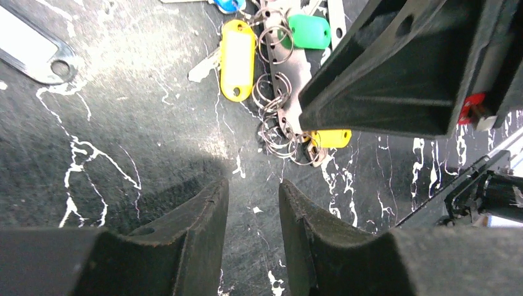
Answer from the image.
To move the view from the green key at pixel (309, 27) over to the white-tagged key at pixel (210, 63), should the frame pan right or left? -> Left
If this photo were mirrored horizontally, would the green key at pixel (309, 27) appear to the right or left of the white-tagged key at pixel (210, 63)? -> Left
